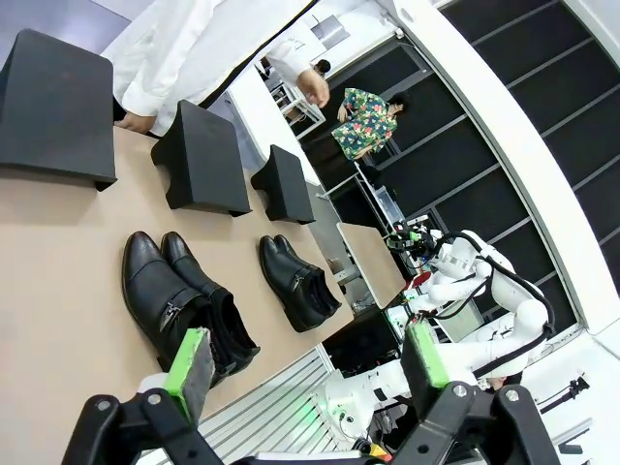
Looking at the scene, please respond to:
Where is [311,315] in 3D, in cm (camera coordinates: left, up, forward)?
(-0.5, -18.6, 83.3)

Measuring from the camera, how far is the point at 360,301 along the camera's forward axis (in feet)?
9.05

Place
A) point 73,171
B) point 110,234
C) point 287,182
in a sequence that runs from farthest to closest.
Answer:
point 287,182 → point 110,234 → point 73,171

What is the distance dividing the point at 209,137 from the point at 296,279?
40.1 cm

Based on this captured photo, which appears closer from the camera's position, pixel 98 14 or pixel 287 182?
pixel 287 182

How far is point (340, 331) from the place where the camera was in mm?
2209

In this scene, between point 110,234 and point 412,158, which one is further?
point 412,158

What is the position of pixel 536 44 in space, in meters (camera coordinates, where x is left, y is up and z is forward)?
(-2.948, 2.521, 3.387)

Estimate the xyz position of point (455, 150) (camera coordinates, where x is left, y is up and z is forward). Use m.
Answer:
(-1.927, 1.150, 4.265)

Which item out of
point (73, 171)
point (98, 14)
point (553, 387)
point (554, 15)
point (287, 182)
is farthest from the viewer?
point (554, 15)

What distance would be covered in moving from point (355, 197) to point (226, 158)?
4.33m

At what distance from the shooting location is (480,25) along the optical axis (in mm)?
3734

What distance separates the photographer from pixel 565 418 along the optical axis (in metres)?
2.02

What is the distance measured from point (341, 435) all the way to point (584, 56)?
197.48 inches

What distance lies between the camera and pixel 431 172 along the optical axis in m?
4.42

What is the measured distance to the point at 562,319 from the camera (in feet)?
11.56

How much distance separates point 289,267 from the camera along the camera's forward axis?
2.877 feet

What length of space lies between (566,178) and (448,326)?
2.42 m

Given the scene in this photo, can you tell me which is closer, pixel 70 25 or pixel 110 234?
pixel 110 234

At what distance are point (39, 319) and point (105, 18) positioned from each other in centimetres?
320.9

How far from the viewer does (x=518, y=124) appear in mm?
3632

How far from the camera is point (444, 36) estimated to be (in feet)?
13.15

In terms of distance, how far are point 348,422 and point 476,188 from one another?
3.97 metres
